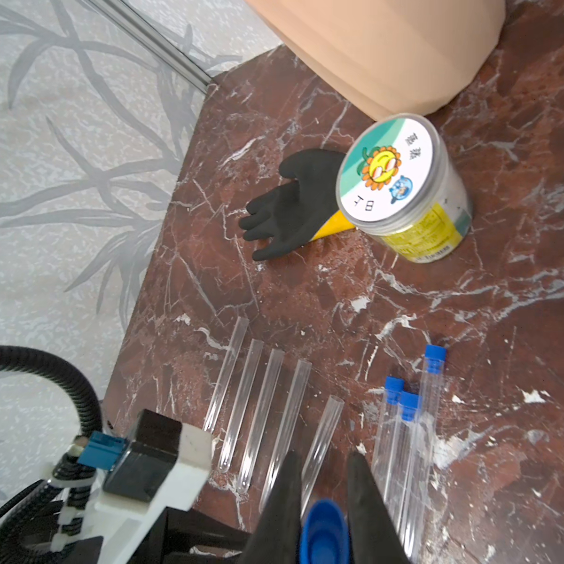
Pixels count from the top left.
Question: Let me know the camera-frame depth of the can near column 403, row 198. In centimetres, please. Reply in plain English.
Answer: Seen from the camera, the can near column 403, row 198 lies at a depth of 21.4 cm.

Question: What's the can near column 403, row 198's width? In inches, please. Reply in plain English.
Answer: The width across the can near column 403, row 198 works out to 3.2 in.

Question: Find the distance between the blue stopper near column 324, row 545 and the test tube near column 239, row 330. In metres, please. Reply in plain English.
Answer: The estimated distance from the test tube near column 239, row 330 to the blue stopper near column 324, row 545 is 0.363 m.

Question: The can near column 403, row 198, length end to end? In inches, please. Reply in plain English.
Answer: The object referred to as the can near column 403, row 198 is roughly 4.5 in long.

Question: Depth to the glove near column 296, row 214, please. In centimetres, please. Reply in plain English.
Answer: Looking through the camera, the glove near column 296, row 214 is about 38.6 cm away.

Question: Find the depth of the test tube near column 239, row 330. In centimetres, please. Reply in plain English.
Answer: Along the camera's viewing axis, the test tube near column 239, row 330 is 42.2 cm out.

